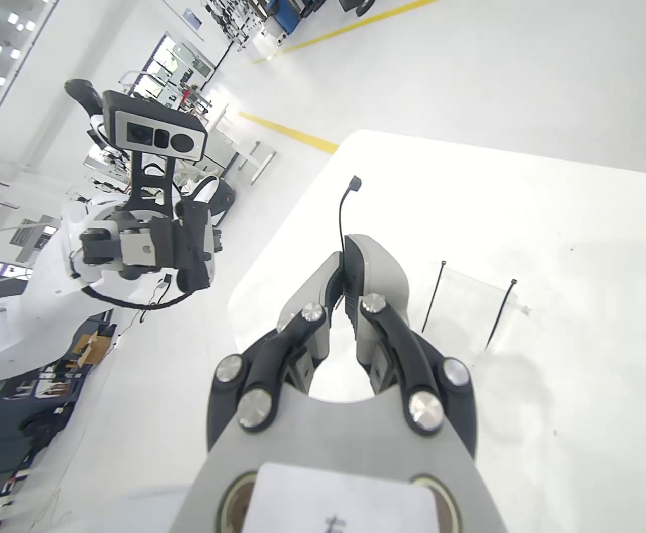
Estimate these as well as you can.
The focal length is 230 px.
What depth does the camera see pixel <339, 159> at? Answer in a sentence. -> The depth is 57.6 centimetres.
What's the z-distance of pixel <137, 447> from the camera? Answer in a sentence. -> It's roughly 193.9 centimetres from the lens.
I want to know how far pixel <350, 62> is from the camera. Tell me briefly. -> 236.6 centimetres or so.
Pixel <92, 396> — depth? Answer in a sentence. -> It's 300.8 centimetres away.
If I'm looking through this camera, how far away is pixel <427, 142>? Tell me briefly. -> 42.9 centimetres.
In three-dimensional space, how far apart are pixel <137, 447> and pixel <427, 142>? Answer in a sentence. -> I'd say 311.5 centimetres.
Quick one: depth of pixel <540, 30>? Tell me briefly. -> Roughly 116.1 centimetres from the viewpoint.
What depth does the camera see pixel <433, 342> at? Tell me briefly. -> Close to 28.2 centimetres.
